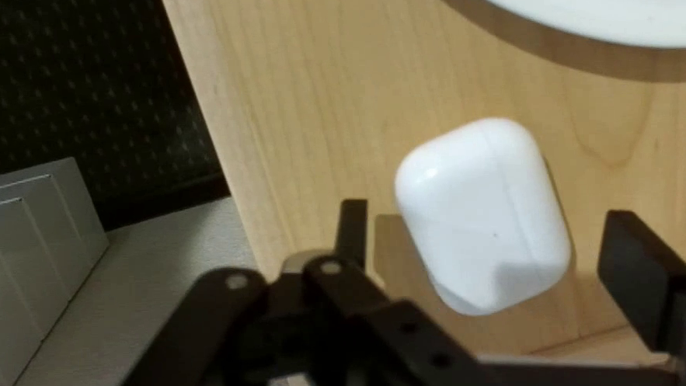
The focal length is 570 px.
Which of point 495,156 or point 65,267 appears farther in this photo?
point 65,267

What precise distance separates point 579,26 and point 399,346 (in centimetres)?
11.9

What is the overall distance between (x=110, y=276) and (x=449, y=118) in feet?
2.109

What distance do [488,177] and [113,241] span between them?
0.767 metres

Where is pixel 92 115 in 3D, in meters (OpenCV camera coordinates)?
(-0.389, -0.122, 0.921)

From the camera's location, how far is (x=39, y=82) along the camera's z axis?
89.6cm

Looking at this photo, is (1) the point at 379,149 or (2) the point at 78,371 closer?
(1) the point at 379,149

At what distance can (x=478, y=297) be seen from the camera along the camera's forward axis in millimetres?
186

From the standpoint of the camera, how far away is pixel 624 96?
0.183 meters

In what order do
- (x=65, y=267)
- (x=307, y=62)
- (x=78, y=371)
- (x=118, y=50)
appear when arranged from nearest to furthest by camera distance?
1. (x=307, y=62)
2. (x=78, y=371)
3. (x=65, y=267)
4. (x=118, y=50)

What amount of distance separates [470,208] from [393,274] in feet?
0.132

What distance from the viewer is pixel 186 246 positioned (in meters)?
0.751

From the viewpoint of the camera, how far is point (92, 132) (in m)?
0.930

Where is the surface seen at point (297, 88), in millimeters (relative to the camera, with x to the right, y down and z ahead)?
(-14, -32, 174)

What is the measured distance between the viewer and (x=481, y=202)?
0.580 feet

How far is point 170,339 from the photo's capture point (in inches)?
3.89

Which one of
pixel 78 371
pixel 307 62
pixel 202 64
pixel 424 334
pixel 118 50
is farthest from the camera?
pixel 118 50

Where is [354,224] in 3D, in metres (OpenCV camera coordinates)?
(0.003, 0.008, 0.143)

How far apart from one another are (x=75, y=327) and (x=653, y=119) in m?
0.603

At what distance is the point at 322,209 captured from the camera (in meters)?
0.189

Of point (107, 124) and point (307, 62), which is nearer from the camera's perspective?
point (307, 62)

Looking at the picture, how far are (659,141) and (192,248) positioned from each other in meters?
0.633

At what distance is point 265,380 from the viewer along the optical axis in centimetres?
11.9
